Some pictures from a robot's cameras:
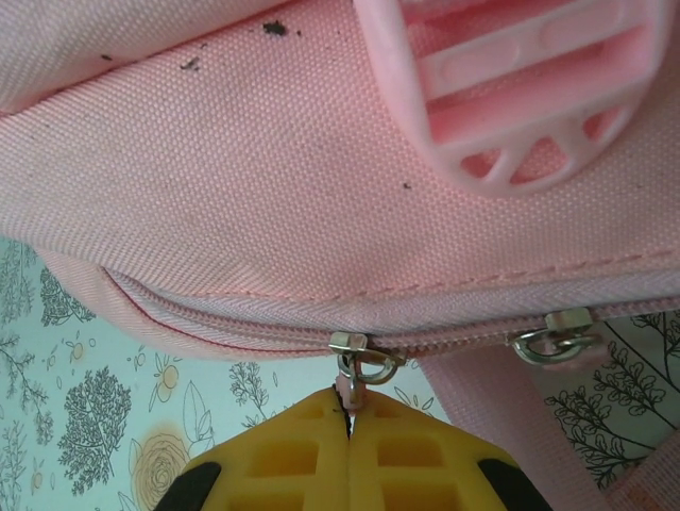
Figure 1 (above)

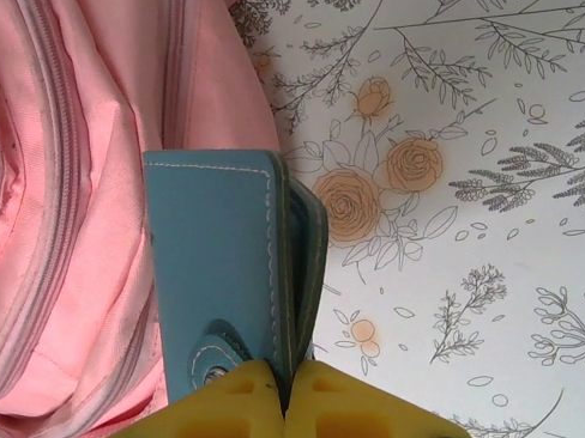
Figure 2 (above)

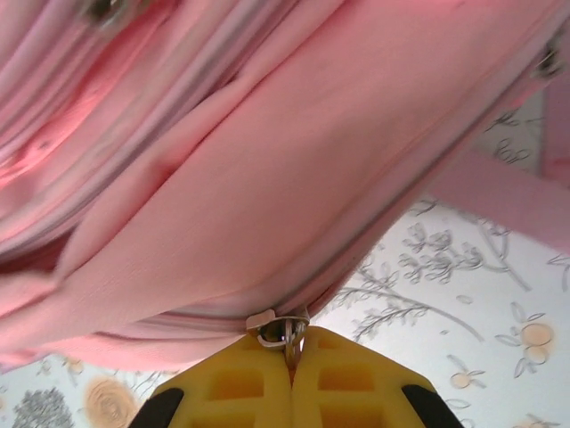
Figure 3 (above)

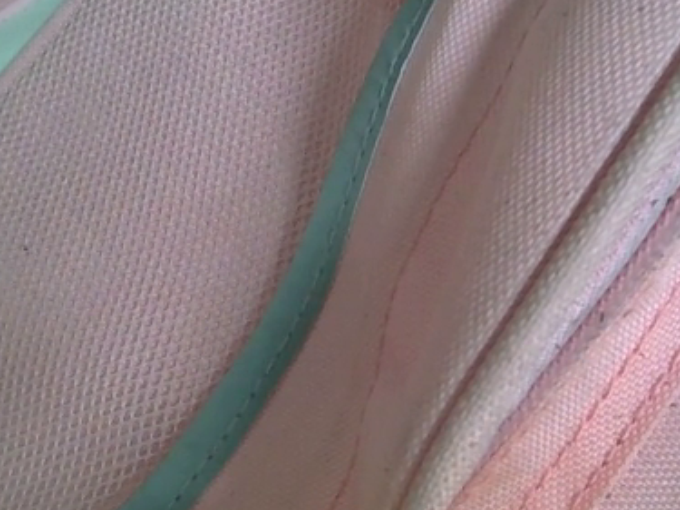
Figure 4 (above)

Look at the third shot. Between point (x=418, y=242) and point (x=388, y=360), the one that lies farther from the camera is point (x=418, y=242).
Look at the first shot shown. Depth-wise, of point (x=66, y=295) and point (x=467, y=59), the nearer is point (x=467, y=59).
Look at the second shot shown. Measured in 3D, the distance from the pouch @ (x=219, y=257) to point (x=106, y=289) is 0.112 m.
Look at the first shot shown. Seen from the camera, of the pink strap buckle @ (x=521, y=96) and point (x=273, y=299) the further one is point (x=273, y=299).
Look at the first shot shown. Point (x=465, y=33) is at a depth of 0.052 m.
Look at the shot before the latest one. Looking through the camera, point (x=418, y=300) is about 0.177 m away.
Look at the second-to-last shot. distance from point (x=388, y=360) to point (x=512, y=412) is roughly 0.148 m
